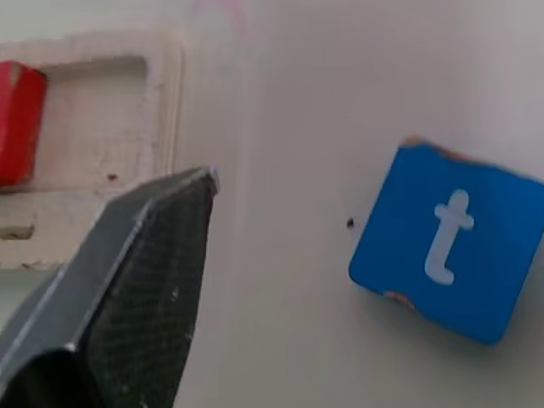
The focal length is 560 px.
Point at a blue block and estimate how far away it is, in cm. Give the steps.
Position in the image: (454, 225)
Edges: (373, 208), (527, 268)
Span in the image = √((527 − 373)² + (268 − 208)²) = 165 px
True span ≈ 3.0 cm
Depth = focal length × true span ÷ span in the image = 560 × 3.0 ÷ 165 = 10.2 cm
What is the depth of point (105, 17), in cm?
14.8
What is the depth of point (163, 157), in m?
0.133
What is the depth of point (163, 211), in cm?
7.6
